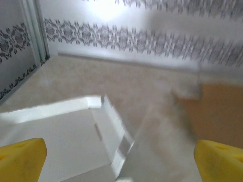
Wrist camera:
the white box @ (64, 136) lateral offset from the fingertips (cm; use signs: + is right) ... -10
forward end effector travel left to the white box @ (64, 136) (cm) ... 13
